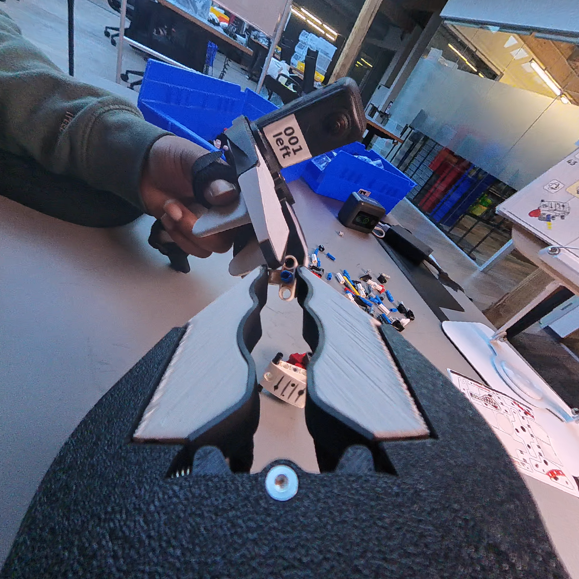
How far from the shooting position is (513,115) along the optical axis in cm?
384.8

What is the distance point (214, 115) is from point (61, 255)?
0.47 metres

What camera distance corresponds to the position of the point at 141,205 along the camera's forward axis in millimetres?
257

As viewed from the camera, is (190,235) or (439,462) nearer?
(439,462)

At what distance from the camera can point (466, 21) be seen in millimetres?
4548

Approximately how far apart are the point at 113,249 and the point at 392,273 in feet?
1.42

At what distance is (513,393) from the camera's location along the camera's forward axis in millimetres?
393

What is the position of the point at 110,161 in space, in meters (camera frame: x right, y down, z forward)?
(-0.156, -0.110, 0.249)

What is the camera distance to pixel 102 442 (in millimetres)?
60

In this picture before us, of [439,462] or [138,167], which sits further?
[138,167]

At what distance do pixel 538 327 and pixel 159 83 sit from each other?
3974 millimetres

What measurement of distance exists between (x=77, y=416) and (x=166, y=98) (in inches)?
19.44

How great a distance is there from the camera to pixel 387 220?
2.539 feet

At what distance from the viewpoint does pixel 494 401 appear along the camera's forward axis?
1.156 feet

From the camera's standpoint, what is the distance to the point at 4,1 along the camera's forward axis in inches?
113.21

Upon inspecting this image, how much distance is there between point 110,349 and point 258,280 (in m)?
0.14

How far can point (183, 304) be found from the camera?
25.2 centimetres

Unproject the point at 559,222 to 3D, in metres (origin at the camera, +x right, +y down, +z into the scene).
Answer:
(0.339, -0.083, 0.372)

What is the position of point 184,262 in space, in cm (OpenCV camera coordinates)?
(-10.1, -2.4, 27.1)

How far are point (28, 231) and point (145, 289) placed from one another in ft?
0.34
